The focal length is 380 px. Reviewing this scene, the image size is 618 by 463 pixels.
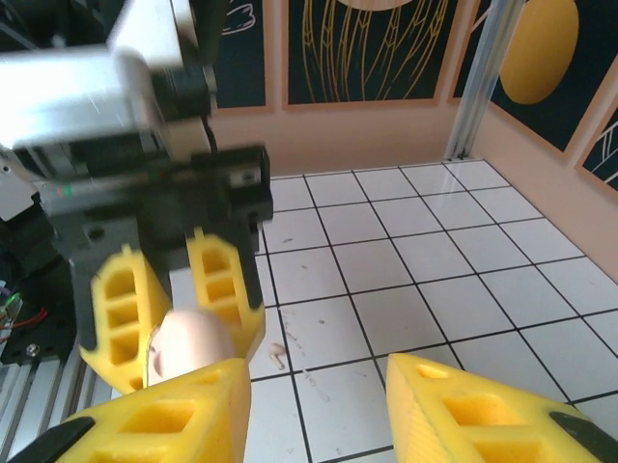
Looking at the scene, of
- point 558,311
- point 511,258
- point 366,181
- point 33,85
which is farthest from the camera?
point 366,181

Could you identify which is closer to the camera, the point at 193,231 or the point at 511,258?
the point at 193,231

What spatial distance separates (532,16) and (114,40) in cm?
77.2

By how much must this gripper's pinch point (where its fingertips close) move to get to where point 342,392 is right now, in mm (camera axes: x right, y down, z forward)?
(35, 141, 332)

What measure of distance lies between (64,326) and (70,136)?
0.46m

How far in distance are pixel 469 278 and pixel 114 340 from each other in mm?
524

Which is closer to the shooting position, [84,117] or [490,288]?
[84,117]

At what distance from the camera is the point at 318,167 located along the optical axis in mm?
828

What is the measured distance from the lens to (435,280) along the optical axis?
1.823 feet

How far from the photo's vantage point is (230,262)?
0.502 ft

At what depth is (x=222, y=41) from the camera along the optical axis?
0.64 m

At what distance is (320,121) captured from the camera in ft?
2.52

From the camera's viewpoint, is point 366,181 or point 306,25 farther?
point 366,181

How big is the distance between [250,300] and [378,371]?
33.9 cm

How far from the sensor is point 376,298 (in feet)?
1.73

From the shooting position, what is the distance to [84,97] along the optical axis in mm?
97

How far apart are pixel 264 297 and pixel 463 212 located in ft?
1.29

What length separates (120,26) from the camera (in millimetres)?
116

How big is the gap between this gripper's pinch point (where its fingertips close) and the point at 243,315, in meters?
0.06

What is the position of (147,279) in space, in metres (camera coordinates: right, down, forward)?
(-0.061, 0.017, 0.145)

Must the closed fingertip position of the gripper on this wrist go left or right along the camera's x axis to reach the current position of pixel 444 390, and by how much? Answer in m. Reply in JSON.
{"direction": "right", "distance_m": 0.023}

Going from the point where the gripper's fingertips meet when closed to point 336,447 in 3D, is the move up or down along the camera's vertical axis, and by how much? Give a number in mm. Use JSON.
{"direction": "down", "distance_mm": 179}

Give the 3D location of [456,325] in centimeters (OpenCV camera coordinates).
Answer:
(19.3, 11.8, 49.7)

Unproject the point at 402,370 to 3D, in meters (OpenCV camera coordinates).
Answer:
(0.019, 0.028, 0.079)

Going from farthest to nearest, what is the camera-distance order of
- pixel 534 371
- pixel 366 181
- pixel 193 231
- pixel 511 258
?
pixel 366 181, pixel 511 258, pixel 534 371, pixel 193 231

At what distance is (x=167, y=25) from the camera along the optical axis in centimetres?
11.4

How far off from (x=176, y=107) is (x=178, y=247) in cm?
8.3
